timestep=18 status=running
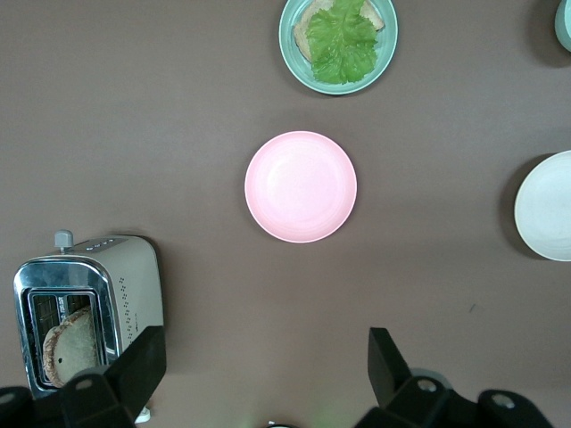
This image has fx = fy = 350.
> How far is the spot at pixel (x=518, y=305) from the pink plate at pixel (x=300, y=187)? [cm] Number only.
47.2
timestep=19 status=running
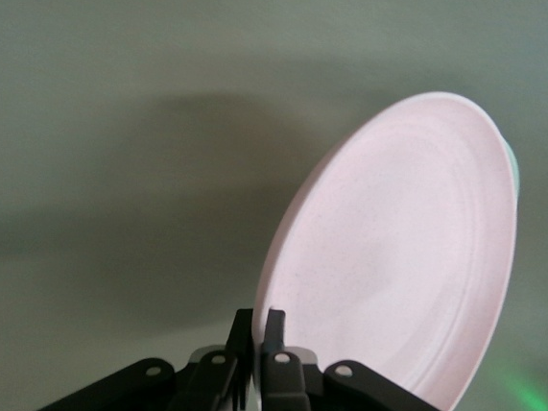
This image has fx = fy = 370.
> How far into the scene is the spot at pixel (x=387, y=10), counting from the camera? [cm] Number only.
28.4
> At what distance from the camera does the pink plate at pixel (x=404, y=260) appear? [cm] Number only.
22.9
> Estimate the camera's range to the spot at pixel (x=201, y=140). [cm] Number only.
27.6
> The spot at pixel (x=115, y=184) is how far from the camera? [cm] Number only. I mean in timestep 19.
26.8
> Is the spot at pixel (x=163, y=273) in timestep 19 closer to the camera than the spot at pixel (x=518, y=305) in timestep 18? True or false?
True
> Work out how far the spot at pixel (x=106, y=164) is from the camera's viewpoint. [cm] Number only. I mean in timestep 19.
26.1
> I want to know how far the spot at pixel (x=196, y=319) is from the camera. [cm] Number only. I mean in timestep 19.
33.2
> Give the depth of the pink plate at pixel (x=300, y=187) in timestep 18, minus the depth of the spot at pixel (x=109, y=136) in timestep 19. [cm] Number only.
37.8
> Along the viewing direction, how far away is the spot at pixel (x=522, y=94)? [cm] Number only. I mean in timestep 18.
59.7
